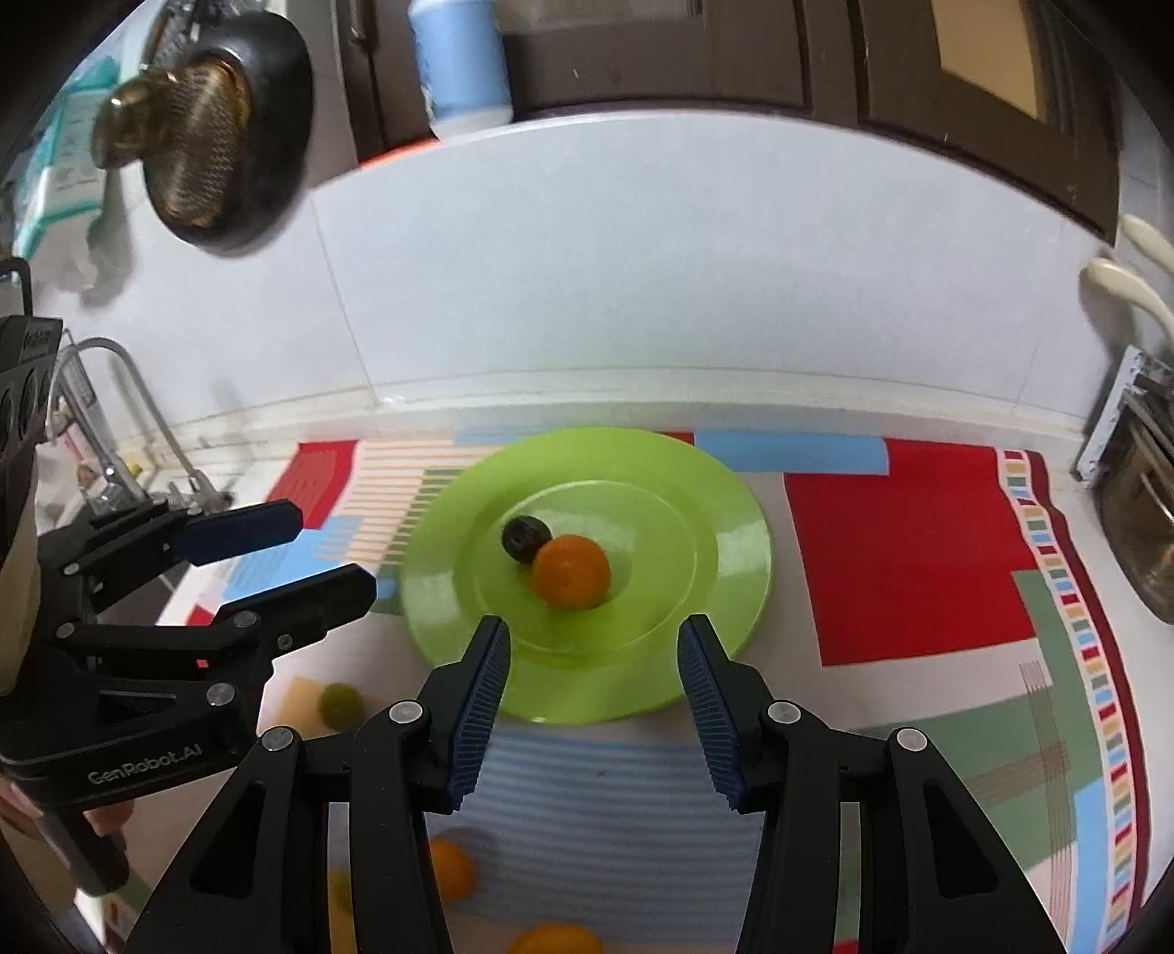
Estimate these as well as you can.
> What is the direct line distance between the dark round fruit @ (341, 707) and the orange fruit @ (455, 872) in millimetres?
103
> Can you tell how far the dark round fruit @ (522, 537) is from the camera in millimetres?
249
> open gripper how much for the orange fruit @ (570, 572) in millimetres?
41
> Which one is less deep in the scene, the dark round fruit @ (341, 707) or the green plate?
dark round fruit
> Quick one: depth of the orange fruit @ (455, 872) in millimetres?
129
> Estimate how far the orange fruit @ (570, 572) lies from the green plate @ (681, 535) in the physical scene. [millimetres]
80
